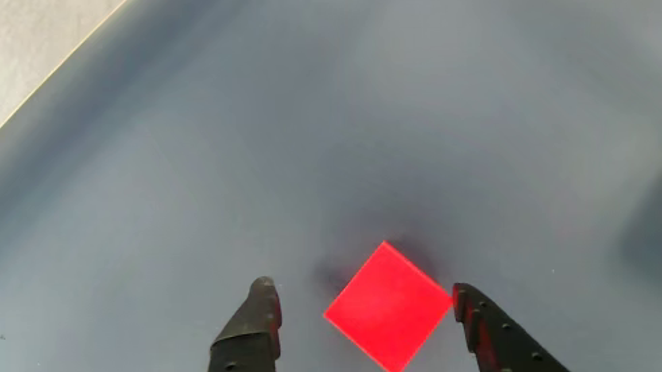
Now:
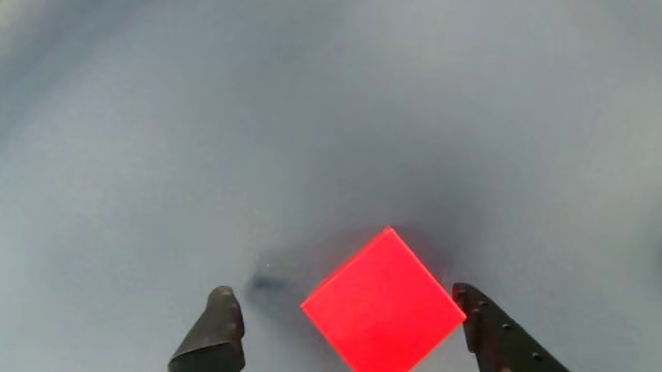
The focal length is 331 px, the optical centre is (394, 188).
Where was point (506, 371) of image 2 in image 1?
on the gripper
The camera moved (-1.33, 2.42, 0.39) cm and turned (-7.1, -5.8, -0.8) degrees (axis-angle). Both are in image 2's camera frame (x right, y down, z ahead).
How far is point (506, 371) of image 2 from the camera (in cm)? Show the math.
Match in image 1: it moves with the camera, so can't triangulate
Estimated depth ≈ 7.9 cm
